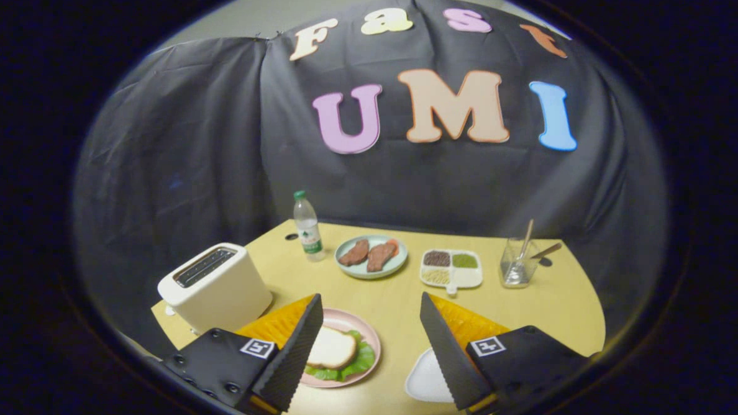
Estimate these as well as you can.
the bottle at x=307, y=225 z-depth:
53.7 cm
d(point x=329, y=182, the bottle at x=307, y=225):
34.5 cm
lens-to-point x=368, y=192 distance:
78.0 cm
point x=338, y=255 ↔ point x=407, y=337 distance:
33.8 cm
